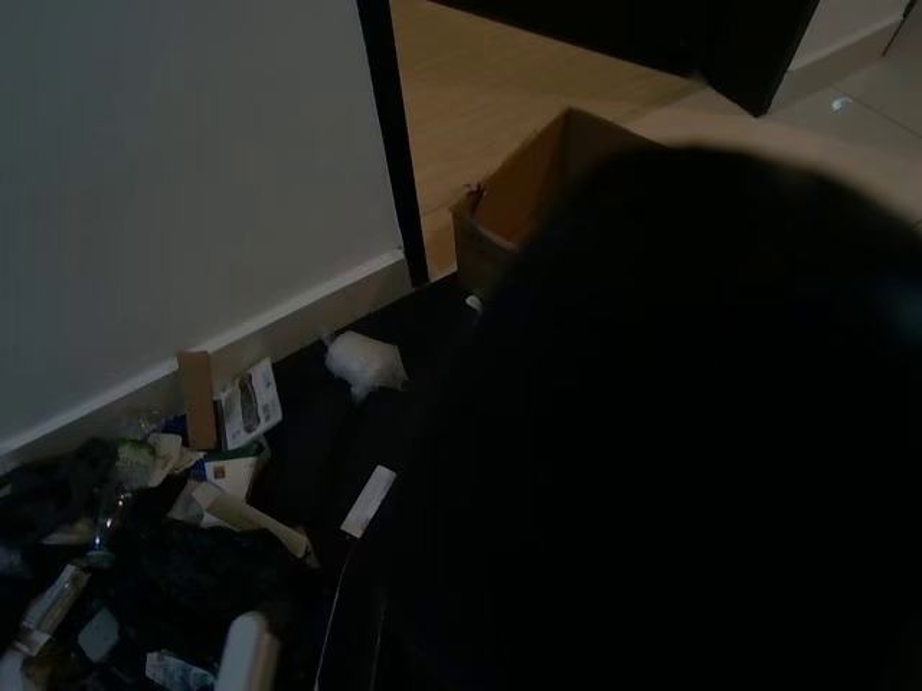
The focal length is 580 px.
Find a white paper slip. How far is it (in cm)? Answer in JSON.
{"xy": [369, 504], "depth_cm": 71.3}
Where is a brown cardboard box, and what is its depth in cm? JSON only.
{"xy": [497, 215], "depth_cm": 88.5}
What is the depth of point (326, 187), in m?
0.697
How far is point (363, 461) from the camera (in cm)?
75.3
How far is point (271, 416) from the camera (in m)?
0.777
